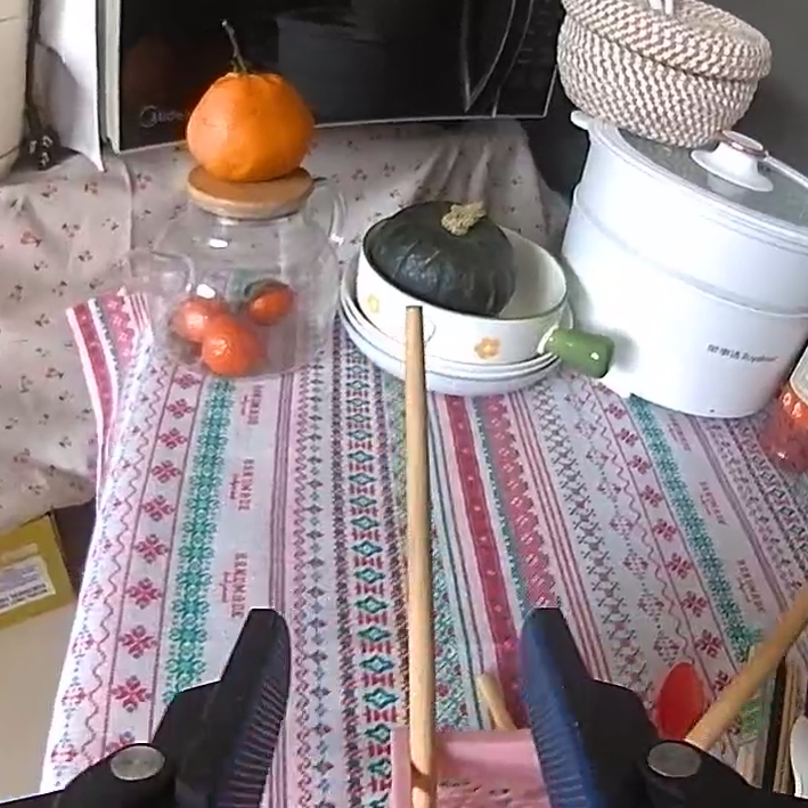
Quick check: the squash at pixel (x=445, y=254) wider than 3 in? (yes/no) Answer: yes
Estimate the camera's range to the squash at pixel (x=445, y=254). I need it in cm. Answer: 45.3 cm
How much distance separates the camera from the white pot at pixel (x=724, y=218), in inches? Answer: 16.0 in
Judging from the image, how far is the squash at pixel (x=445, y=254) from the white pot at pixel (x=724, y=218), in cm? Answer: 18.9 cm
